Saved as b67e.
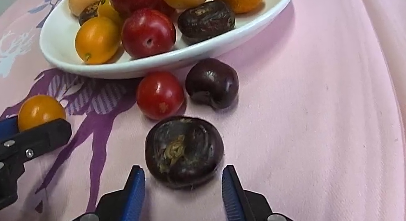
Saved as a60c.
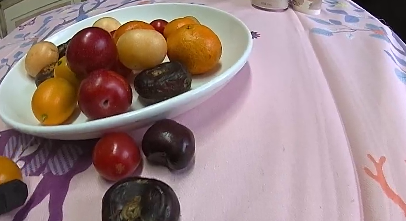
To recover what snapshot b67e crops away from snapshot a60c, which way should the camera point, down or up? Up
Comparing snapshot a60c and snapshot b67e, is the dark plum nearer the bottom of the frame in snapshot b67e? No
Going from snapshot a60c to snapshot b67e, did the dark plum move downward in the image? No
